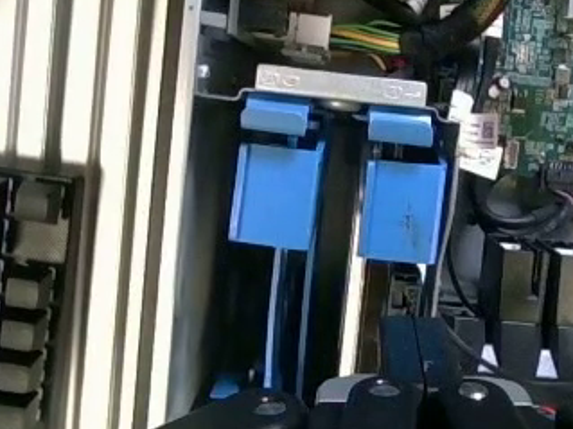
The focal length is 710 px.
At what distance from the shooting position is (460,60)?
26.1cm

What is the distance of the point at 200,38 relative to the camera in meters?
0.172

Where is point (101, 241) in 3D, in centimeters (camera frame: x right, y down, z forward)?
(-8.9, 1.2, 35.7)

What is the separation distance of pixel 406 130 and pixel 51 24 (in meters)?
0.230

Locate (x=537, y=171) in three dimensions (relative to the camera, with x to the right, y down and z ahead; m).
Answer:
(0.116, -0.020, 0.315)

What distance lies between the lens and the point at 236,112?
0.627 ft

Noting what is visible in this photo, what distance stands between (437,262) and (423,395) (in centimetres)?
8.0

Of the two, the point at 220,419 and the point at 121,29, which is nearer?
the point at 220,419

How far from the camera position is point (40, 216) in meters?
0.324

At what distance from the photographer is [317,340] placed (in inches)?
9.14

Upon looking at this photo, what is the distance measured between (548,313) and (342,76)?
13.0cm

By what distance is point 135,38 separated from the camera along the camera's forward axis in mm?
342

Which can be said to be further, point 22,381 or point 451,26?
point 22,381

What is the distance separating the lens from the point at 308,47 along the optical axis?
236mm

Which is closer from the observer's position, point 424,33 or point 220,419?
point 220,419

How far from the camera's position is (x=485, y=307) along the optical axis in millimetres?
264

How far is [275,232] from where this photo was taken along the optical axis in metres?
0.188

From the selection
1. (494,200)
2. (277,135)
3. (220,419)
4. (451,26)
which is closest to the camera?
(220,419)

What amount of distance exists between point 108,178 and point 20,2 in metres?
0.095

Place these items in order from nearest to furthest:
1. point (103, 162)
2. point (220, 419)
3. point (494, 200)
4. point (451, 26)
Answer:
point (220, 419) < point (451, 26) < point (494, 200) < point (103, 162)

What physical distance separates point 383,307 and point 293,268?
0.040 m

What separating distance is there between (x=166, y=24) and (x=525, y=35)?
16.9cm

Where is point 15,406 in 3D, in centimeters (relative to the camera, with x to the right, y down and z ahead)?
(-11.9, 8.4, 33.5)
